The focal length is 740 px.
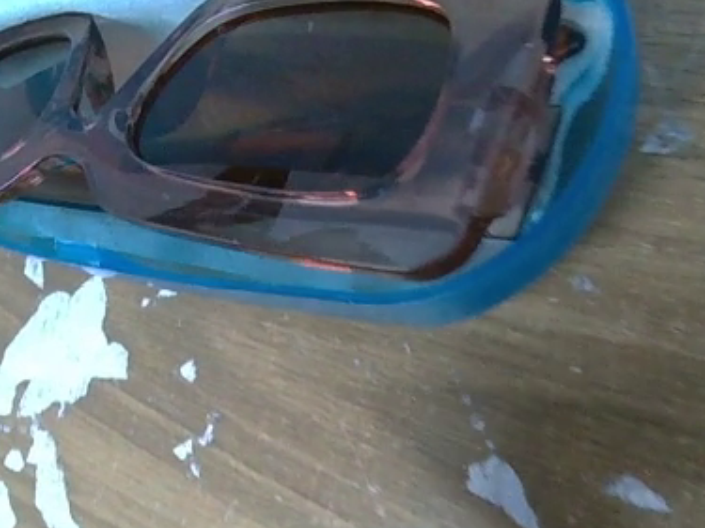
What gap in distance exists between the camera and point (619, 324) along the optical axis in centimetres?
10.4

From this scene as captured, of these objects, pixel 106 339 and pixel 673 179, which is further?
pixel 106 339

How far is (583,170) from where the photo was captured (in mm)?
95

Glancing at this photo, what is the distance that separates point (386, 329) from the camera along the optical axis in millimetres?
123

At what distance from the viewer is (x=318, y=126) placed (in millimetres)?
100

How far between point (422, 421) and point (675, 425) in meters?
0.04

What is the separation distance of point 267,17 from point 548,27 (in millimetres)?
42

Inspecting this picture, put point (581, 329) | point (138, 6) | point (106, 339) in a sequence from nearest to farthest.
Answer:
point (581, 329)
point (138, 6)
point (106, 339)

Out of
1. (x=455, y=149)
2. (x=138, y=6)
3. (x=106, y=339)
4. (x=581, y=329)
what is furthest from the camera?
(x=106, y=339)

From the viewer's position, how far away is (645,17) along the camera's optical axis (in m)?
0.11

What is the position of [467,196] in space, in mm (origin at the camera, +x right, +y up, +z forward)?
(13, 7, 83)

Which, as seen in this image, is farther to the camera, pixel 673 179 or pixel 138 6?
pixel 138 6

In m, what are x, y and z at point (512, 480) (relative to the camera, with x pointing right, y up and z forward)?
(0.024, -0.032, 0.108)

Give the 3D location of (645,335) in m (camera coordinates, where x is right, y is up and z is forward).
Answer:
(0.040, -0.010, 0.102)

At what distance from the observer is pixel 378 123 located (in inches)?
3.79

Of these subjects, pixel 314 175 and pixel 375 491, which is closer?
pixel 314 175

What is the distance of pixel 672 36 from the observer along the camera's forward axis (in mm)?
106

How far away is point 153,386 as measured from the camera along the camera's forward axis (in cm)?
15.1

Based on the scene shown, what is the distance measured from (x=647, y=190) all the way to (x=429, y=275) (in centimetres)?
4.2

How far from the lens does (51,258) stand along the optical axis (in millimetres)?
169

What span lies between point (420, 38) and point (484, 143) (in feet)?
0.07

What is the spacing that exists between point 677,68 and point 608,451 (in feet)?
0.18

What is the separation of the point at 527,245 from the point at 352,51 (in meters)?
0.04
